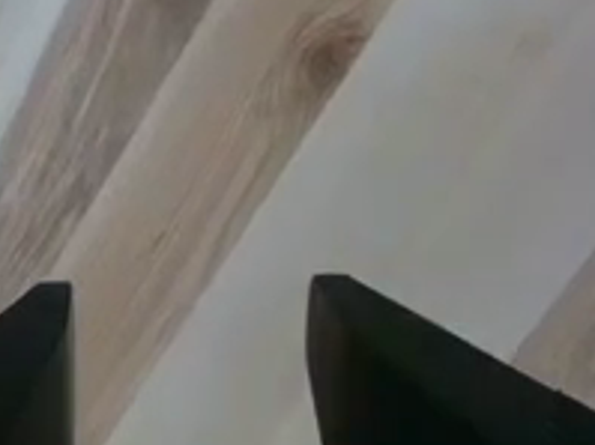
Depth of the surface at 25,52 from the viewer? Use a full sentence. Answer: The surface at 25,52 appears at a camera distance of 278 millimeters.
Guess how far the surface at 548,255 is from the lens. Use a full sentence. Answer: Relative to the camera, the surface at 548,255 sits at a depth of 303 millimeters.
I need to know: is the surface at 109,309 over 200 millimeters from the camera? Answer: yes
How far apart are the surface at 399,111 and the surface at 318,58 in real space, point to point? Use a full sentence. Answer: The distance from the surface at 399,111 to the surface at 318,58 is 28 millimeters.
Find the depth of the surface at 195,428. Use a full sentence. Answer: The distance from the camera to the surface at 195,428 comes out to 318 millimeters.
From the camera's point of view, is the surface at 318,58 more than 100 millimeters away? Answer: yes
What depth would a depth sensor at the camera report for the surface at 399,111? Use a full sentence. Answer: The surface at 399,111 is at a depth of 288 millimeters.
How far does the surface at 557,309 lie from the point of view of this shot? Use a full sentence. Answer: The camera sees the surface at 557,309 at a depth of 308 millimeters.
